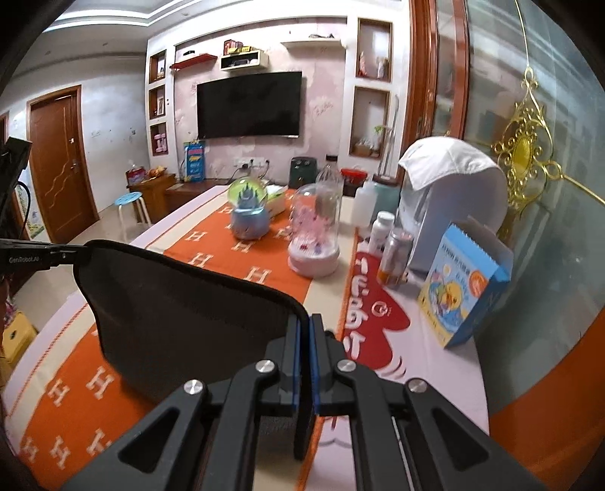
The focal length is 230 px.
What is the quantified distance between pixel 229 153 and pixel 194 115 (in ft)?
2.09

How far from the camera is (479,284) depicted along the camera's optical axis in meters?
0.25

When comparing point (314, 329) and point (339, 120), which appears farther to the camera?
point (339, 120)

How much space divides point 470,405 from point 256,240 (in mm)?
573

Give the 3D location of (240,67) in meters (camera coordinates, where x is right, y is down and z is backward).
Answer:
(-0.568, -1.722, -1.477)

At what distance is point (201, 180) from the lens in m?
2.29

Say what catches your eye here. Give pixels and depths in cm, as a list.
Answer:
- white appliance (450, 204): 36.9 cm
- blue box (465, 295): 28.1 cm
- grey underside (182, 321): 14.6 cm

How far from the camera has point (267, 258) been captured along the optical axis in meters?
0.51

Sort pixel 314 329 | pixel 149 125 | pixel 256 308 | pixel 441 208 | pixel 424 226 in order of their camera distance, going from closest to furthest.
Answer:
1. pixel 314 329
2. pixel 256 308
3. pixel 441 208
4. pixel 424 226
5. pixel 149 125

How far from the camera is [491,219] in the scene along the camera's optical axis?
0.34m

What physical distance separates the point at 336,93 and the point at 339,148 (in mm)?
520

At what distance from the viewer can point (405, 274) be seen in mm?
490

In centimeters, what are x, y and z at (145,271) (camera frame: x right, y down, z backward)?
(-12.6, 0.9, -15.3)

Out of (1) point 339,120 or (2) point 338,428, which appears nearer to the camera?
(2) point 338,428

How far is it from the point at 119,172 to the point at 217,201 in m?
3.48

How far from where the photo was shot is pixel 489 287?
0.24 m

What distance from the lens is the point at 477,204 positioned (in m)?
0.34

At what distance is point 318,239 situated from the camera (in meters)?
0.46
